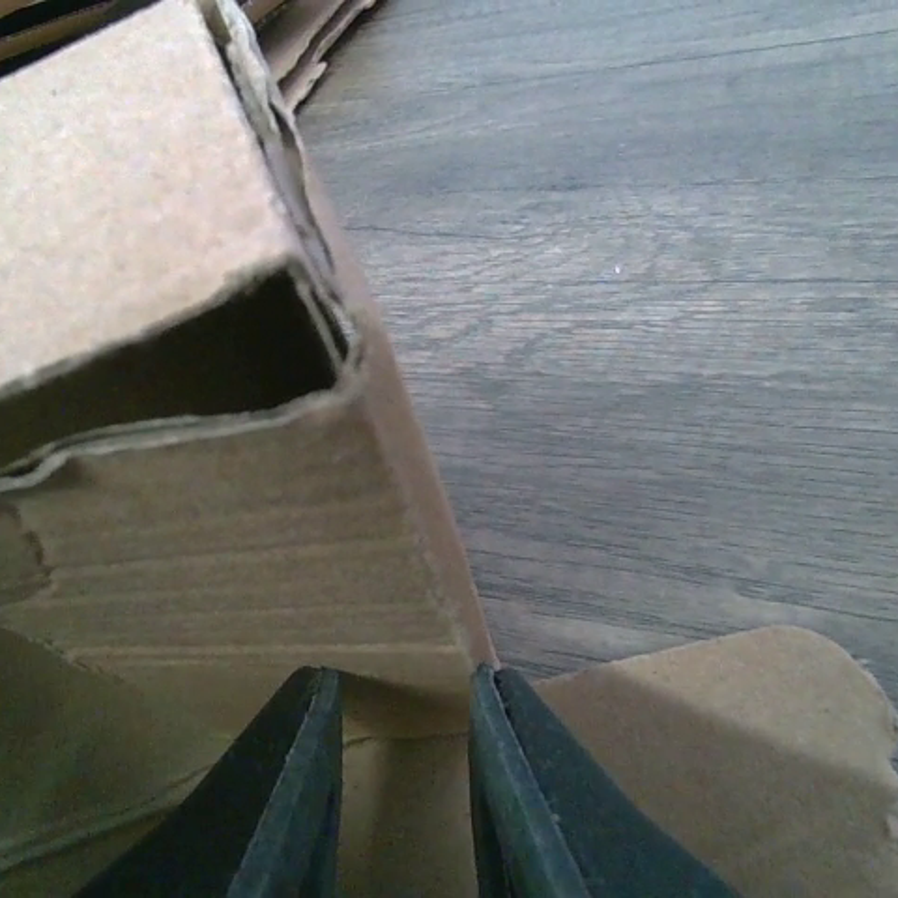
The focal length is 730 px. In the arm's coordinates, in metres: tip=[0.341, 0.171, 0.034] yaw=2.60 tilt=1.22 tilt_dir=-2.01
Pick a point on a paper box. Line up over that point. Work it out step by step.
Paper box: at (118, 485)
Going straight down, the gripper lands at: (403, 712)
Error right in the picture ≈ -0.008 m
Error up in the picture ≈ -0.006 m (as if seen from straight overhead; perspective puts the point's pixel above the landing spot)
Picture right, in the arm's axes = (cos(yaw), sin(yaw)) = (cos(2.60), sin(2.60)) = (-0.857, 0.516)
Picture up, in the arm's axes = (-sin(yaw), cos(yaw)) = (-0.516, -0.857)
Move = error right × picture right + error up × picture up = -0.008 × (-0.857, 0.516) + (-0.006) × (-0.516, -0.857) = (0.010, 0.001) m
Goal = tip + move = (0.341, 0.171) + (0.010, 0.001) = (0.351, 0.172) m
Length of the move = √(0.010² + 0.001²) = 0.010 m
Lined up before moving (within 0.02 m)? 0.010 < 0.02, so yes
